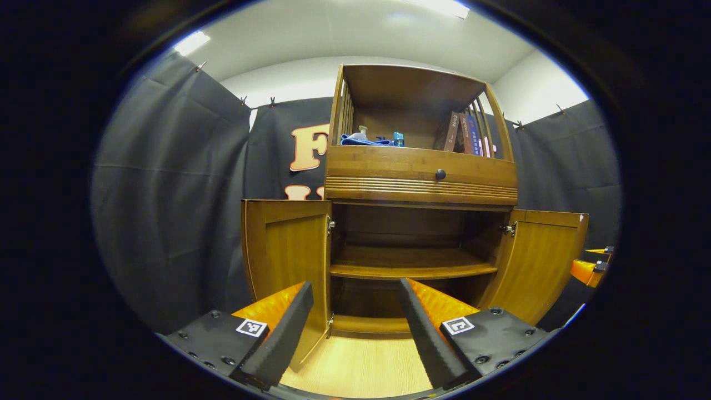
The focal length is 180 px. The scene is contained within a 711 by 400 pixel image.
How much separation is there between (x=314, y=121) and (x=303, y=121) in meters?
0.079

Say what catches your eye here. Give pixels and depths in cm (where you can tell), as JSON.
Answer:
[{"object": "blue cloth", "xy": [366, 143]}, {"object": "wooden shoe cabinet", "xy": [422, 183], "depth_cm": 41.2}, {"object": "bare inner shelf", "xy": [410, 269], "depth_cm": 47.9}]

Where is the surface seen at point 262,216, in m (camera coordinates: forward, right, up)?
(0.208, -0.119, -0.022)

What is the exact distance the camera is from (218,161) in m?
0.761

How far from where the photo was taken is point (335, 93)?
49.4 cm

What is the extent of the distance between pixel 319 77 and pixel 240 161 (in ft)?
3.104

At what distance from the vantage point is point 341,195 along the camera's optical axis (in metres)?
0.435

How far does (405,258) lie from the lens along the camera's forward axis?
60.1 centimetres

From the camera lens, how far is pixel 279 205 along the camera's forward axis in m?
0.244

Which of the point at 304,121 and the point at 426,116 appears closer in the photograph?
the point at 426,116

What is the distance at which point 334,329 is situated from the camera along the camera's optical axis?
46.8 centimetres

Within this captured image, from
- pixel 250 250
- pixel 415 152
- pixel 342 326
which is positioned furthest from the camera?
pixel 342 326

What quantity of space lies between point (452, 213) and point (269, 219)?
0.802 m

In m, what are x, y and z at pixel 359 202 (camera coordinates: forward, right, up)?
(0.435, 0.011, -0.001)

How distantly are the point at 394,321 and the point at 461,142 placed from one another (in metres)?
0.846

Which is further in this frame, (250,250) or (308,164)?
(308,164)

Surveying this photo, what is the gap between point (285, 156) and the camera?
100.6 cm

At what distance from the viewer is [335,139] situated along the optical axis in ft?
1.643
